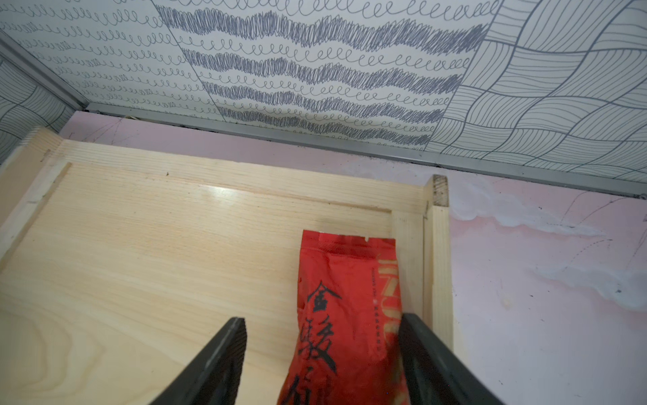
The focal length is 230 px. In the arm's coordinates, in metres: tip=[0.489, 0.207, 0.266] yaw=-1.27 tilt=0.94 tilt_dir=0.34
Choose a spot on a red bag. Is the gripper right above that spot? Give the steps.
Red bag: at (347, 363)
Where the gripper would land: (321, 327)
Error right in the picture: about 0.010 m
Error up in the picture: about -0.011 m
Picture right, in the arm's axes = (cos(yaw), sin(yaw)) = (cos(-1.27), sin(-1.27)) = (0.296, -0.955)
Picture up, in the arm's axes = (-sin(yaw), cos(yaw)) = (0.955, 0.296)
Move = error right * picture right + error up * picture up = 0.010 * (0.296, -0.955) + (-0.011) * (0.955, 0.296) = (-0.008, -0.013) m
Target = tip + move = (0.489, 0.207) + (-0.008, -0.013) = (0.481, 0.194) m
Length of the move = sqrt((-0.008)^2 + (-0.013)^2) = 0.015 m
Lined up (within 0.02 m)? 0.015 < 0.02, so yes
